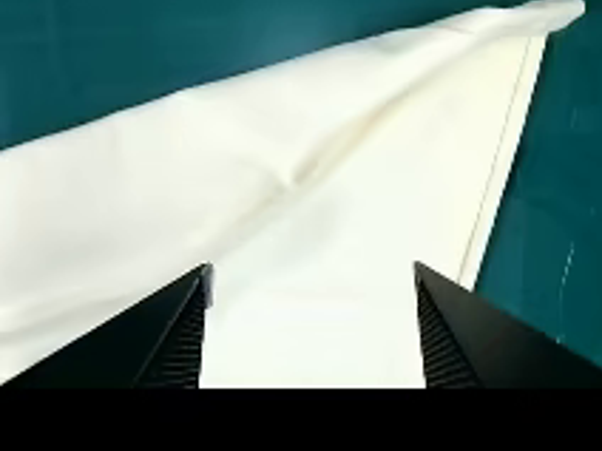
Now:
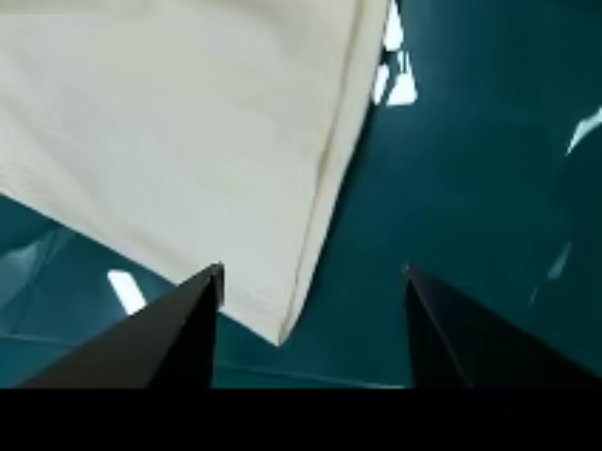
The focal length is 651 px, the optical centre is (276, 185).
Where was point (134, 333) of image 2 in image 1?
on the gripper
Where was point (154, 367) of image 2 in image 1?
on the gripper
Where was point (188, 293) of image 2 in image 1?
on the gripper
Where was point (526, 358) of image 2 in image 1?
on the gripper
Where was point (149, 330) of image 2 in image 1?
on the gripper
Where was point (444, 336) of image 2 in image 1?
on the gripper
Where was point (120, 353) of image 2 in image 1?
on the gripper
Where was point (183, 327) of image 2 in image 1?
on the gripper
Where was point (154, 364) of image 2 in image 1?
on the gripper
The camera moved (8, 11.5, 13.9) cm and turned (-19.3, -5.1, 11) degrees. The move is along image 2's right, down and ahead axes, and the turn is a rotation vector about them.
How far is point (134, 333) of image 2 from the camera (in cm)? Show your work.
Match in image 1: it moves with the camera, so can't triangulate
Depth by eye ≈ 12.3 cm
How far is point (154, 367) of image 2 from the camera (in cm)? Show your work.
Match in image 1: it moves with the camera, so can't triangulate
Depth by eye ≈ 11.5 cm
